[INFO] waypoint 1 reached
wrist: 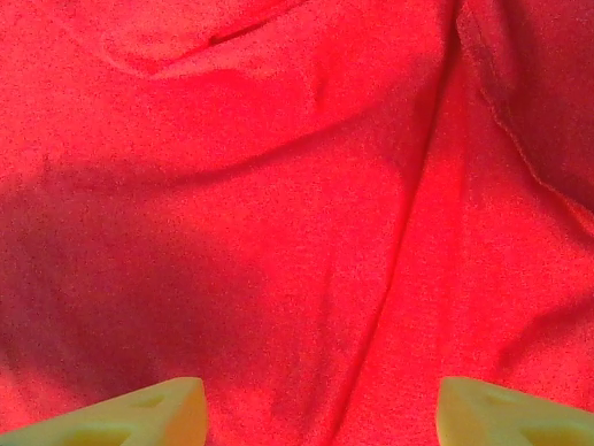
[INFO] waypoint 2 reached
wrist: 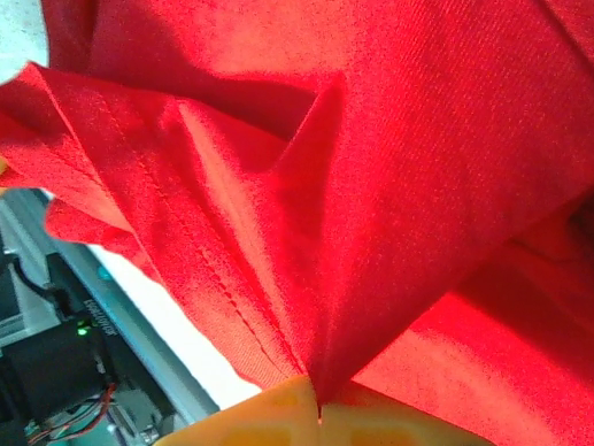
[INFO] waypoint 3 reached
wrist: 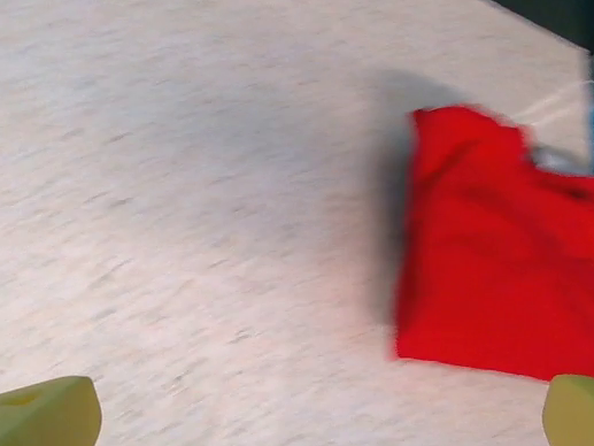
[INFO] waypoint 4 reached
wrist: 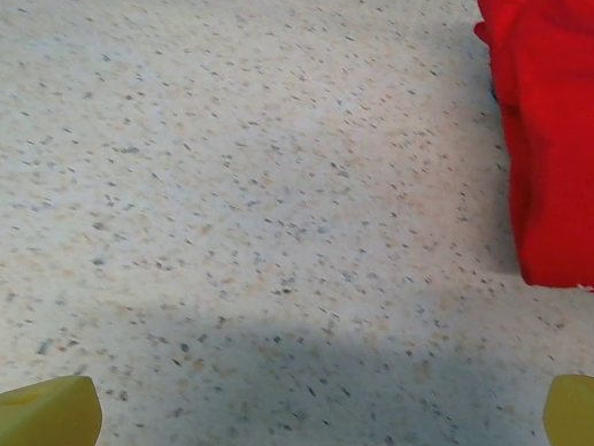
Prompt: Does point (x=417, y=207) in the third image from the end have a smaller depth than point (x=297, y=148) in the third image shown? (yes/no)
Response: Yes

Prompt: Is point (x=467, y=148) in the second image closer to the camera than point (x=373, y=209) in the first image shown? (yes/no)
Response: Yes

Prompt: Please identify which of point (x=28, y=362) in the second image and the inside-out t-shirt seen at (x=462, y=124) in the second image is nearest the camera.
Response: The inside-out t-shirt seen at (x=462, y=124) in the second image

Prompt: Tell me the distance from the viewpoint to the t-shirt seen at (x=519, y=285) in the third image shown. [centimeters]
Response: 25.2 centimetres

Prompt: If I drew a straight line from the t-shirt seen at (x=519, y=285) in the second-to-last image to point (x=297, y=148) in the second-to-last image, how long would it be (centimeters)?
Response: 16.3 centimetres

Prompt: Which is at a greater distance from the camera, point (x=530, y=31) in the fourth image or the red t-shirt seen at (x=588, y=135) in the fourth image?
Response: Point (x=530, y=31) in the fourth image

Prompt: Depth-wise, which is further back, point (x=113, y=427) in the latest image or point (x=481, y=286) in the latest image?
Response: Point (x=481, y=286) in the latest image

